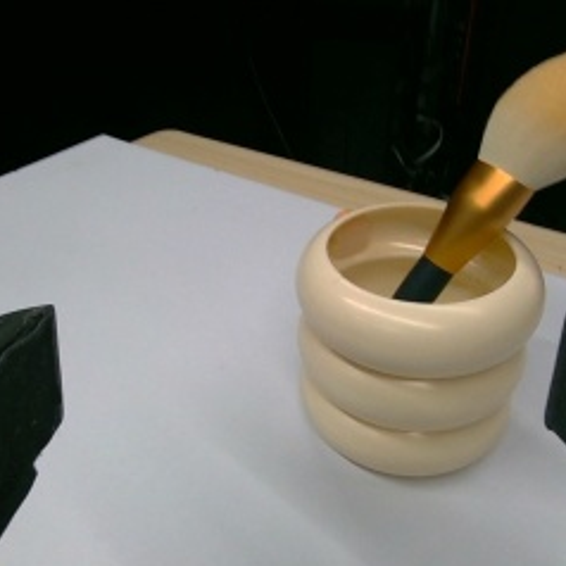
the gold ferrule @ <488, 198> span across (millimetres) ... 23
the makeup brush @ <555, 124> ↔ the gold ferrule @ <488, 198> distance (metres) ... 0.035
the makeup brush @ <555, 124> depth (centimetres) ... 18.9
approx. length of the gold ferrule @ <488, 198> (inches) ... 1.8
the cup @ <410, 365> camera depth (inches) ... 7.6
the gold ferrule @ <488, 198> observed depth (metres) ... 0.209
